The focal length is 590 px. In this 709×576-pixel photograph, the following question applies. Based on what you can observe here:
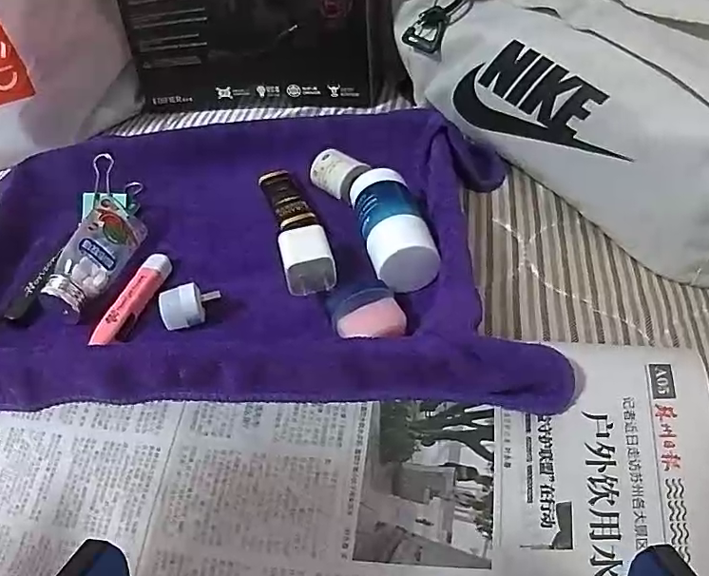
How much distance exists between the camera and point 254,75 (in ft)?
1.570

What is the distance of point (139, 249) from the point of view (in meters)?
0.378

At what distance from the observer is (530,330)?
310 mm

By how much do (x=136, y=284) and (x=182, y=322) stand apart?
1.89 inches

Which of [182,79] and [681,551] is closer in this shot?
[681,551]

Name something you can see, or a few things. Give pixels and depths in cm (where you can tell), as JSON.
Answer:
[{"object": "purple towel", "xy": [235, 370], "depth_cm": 27.7}, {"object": "pink highlighter", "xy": [130, 300], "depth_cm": 32.7}, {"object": "white charger plug", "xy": [306, 260], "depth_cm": 31.8}, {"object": "clear pill bottle", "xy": [89, 260]}, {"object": "blue-and-white bottle", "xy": [392, 229], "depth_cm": 31.6}, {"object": "grey Nike bag", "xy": [653, 85], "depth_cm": 28.2}]

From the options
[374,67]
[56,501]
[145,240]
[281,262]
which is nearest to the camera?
[56,501]

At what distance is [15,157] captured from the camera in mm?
479

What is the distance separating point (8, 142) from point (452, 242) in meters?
0.414

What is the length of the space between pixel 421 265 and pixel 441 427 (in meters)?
0.090

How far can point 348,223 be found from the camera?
14.69 inches

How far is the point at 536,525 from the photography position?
0.765ft

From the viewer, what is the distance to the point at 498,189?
40.1 cm

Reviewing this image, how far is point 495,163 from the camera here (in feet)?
1.338

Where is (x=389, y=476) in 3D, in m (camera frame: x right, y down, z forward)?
(0.016, 0.086, 0.258)

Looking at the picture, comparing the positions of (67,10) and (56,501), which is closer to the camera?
(56,501)

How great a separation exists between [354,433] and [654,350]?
16.7cm

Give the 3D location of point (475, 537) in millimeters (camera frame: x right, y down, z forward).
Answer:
(53, 108, 234)
